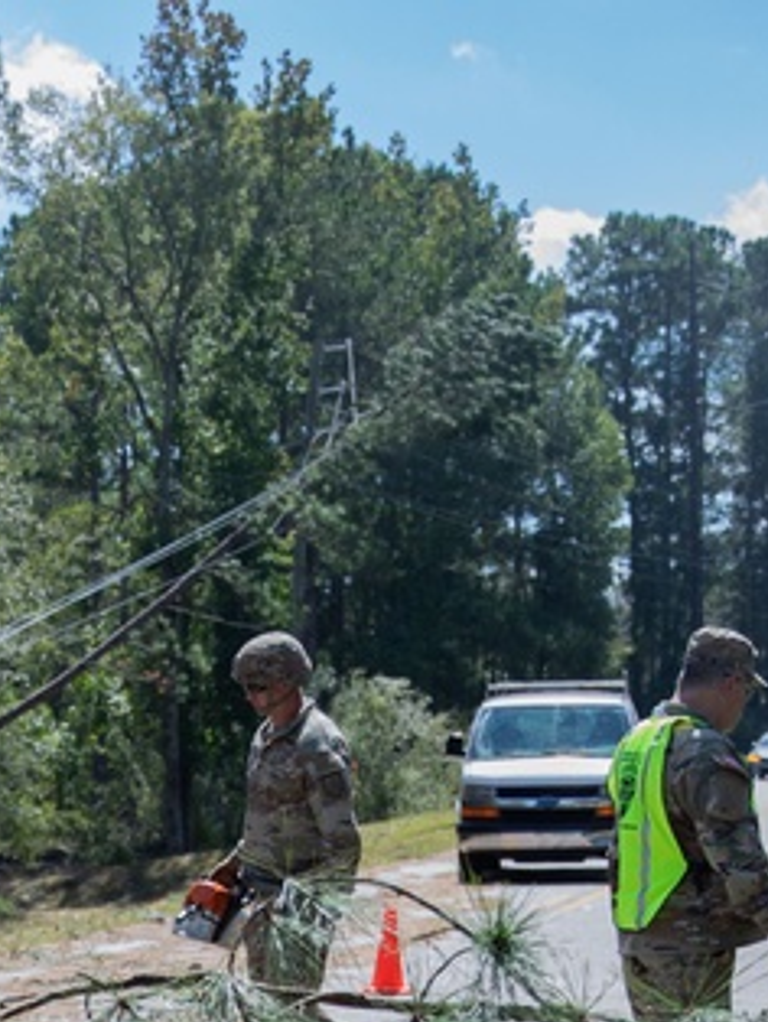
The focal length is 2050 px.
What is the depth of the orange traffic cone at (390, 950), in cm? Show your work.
Opposite edges: (386, 905), (396, 996)
Actual size ≈ 30.3 cm
Size in the image = √((396 - 386)² + (996 - 905)²) = 92 px
Distance = focal length · actual size / size in the image = 2050 · 30.3 / 92 = 675.2 cm
